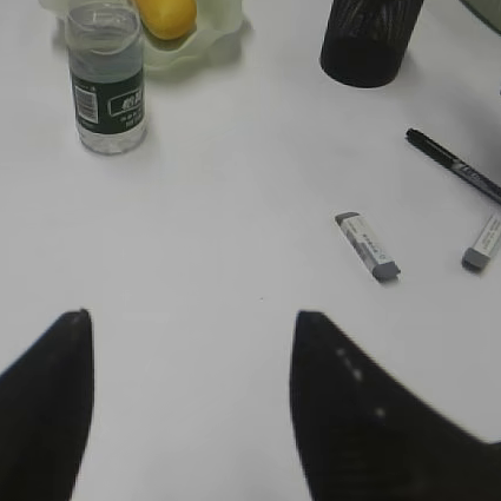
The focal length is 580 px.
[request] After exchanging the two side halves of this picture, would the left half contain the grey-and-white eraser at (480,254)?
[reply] Yes
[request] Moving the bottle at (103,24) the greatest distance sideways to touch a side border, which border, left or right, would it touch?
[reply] Right
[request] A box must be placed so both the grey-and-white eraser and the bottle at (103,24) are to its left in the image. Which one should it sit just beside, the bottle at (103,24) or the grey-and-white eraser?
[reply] The grey-and-white eraser
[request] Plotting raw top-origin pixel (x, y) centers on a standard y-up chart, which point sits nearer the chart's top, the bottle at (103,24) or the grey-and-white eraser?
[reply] The grey-and-white eraser
